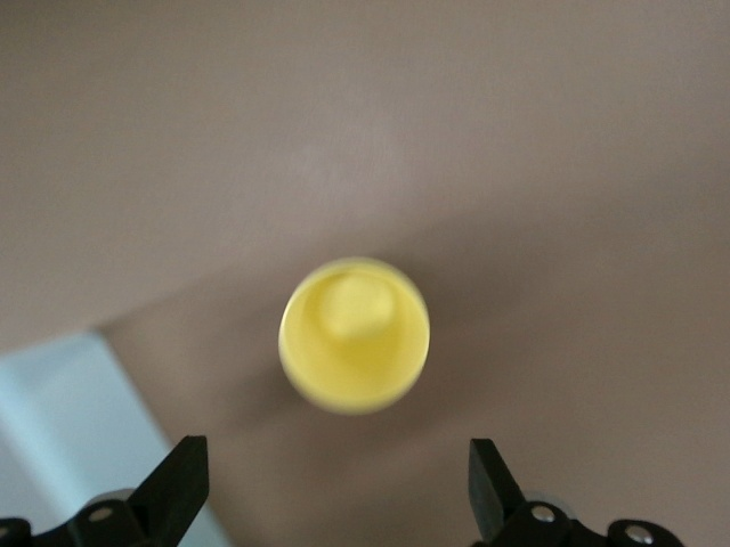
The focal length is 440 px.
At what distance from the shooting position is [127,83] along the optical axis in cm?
27.3

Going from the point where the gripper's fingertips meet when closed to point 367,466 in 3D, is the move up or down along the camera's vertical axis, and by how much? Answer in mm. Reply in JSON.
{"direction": "down", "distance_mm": 76}

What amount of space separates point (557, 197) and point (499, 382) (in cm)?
13.4

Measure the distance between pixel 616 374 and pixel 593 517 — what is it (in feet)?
0.383

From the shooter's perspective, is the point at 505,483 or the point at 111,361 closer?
the point at 505,483

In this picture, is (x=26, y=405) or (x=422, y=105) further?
(x=26, y=405)

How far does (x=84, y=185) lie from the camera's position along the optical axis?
0.929 ft

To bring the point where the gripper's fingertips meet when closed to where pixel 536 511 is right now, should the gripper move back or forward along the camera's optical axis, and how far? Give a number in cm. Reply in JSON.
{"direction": "back", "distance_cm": 6.0}

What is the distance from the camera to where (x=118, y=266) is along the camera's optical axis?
293mm

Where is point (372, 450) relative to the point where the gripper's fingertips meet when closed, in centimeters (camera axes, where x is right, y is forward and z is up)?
(1.3, 15.7, -6.3)

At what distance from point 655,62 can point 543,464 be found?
0.936 feet

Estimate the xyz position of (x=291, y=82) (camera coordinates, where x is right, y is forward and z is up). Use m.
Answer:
(-0.048, 0.275, 0.123)

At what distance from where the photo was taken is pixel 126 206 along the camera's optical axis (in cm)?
28.6

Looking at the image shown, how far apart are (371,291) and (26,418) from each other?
0.261m

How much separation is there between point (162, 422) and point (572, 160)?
334 millimetres

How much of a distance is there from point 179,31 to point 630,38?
281 mm

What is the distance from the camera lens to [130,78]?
27.2 cm

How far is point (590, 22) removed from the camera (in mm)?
274

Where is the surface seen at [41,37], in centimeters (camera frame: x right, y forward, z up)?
(-19.9, 26.7, 14.7)

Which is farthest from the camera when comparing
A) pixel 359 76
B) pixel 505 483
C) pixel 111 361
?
pixel 111 361

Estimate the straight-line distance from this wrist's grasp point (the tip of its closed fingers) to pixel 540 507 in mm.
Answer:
79

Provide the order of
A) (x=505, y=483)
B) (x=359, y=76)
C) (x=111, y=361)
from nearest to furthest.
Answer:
(x=505, y=483) → (x=359, y=76) → (x=111, y=361)

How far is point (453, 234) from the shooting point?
0.295m

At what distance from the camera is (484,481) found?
12.8 centimetres

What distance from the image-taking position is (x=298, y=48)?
0.892 ft

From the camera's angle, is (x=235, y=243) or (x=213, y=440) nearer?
(x=235, y=243)

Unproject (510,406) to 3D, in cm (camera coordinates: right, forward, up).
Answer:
(10.2, 31.8, -9.2)
